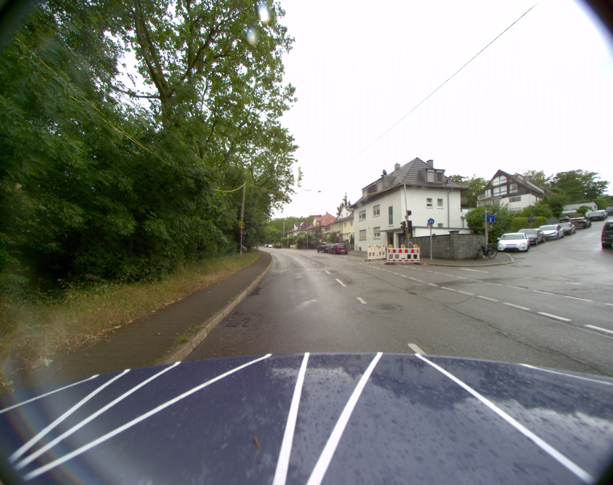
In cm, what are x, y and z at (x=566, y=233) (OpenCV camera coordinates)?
(3090, -139, 2575)

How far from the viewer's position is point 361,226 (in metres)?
33.6

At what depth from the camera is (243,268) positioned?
42.5 ft

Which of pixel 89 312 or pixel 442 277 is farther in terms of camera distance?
pixel 442 277

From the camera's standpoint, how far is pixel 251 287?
7823 millimetres

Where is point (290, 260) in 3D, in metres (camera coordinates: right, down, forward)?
(-1.58, 1.49, 20.01)

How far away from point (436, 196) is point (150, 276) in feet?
89.6

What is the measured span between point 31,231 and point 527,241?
86.2 ft

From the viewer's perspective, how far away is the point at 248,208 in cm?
1691

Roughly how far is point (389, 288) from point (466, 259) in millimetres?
9872

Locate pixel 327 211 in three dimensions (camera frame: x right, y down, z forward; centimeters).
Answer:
(723, -1193, 7788)

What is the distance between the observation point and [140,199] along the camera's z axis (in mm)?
6175

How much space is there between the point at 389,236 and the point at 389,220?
186cm

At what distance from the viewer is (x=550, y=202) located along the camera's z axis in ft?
114

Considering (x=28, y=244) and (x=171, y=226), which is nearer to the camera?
(x=28, y=244)

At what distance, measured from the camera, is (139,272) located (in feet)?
21.9

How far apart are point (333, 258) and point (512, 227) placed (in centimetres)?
1822

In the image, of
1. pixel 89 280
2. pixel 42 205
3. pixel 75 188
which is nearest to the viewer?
pixel 42 205

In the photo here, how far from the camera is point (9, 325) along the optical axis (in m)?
3.34

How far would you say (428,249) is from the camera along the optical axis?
16745 millimetres

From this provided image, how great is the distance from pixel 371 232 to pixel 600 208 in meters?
76.4

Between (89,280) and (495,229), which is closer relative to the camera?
(89,280)

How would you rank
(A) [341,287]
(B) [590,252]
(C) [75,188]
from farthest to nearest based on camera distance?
(B) [590,252] > (A) [341,287] > (C) [75,188]
